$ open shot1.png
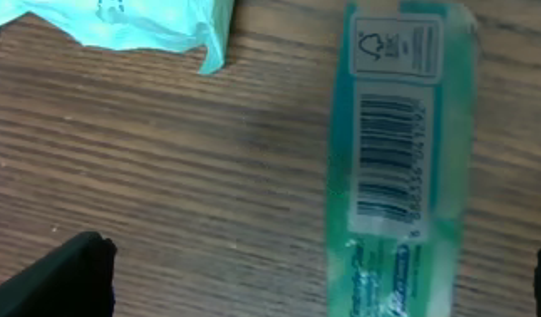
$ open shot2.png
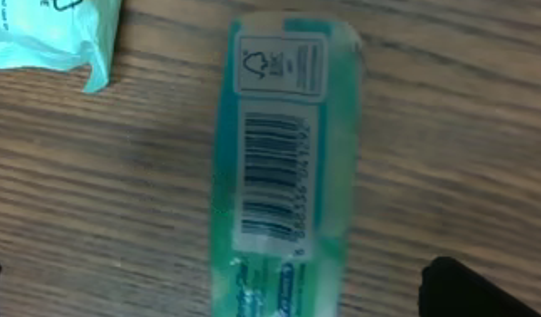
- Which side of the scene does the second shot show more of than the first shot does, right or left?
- right
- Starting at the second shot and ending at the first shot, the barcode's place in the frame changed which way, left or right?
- right
